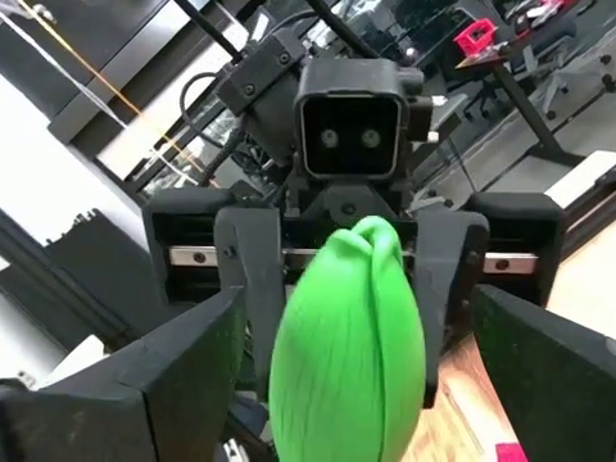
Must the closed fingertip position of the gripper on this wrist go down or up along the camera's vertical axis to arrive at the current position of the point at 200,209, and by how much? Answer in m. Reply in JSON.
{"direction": "up", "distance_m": 0.027}

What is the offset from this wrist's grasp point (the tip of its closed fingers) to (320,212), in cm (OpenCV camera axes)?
(-0.9, -2.7, 7.5)

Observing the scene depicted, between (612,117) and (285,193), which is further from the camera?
(612,117)

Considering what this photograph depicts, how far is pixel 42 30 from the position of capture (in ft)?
10.009

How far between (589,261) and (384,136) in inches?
19.73

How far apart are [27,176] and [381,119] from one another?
356.8 centimetres

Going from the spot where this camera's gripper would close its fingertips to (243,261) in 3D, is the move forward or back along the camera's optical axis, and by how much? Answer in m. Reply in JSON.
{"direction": "forward", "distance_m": 0.041}

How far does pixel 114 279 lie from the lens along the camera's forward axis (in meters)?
3.050

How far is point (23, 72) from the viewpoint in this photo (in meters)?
3.187

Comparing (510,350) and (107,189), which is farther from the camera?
(107,189)

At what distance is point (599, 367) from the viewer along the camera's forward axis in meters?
0.061

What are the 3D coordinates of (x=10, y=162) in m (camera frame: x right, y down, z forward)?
(-2.126, -0.492, 3.029)

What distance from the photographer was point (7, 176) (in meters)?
2.970

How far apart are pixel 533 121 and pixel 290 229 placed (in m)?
2.660

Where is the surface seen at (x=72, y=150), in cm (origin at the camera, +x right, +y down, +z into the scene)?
(-188.6, -64.4, 338.1)

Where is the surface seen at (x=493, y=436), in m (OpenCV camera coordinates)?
(0.206, 0.229, 0.451)

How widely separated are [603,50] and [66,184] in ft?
14.076

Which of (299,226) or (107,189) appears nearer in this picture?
(299,226)

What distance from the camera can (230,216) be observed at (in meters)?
0.159

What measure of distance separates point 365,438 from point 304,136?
12.4 cm

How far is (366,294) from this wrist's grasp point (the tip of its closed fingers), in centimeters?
1.2

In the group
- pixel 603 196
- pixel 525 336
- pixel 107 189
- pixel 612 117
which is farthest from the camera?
pixel 107 189

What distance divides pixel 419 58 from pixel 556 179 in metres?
1.635

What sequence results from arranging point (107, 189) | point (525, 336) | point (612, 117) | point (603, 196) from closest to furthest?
point (525, 336) → point (603, 196) → point (612, 117) → point (107, 189)

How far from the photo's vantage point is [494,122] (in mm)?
3616

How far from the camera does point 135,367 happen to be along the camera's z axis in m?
0.065

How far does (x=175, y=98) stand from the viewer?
3.297m
